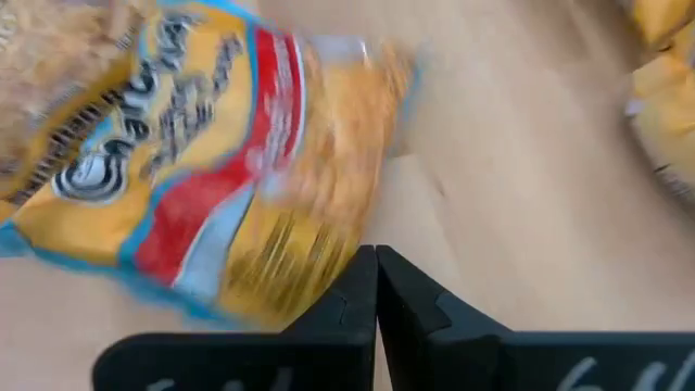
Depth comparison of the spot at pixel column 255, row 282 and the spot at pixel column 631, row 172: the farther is the spot at pixel column 631, row 172.
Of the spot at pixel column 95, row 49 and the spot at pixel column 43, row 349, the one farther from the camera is the spot at pixel column 43, row 349.
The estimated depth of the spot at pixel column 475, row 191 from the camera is 147 mm.
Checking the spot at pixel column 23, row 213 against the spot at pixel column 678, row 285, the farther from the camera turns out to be the spot at pixel column 678, row 285.
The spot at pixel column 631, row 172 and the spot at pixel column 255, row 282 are 154 mm apart.
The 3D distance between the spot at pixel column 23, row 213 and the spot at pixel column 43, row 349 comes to 76 mm.
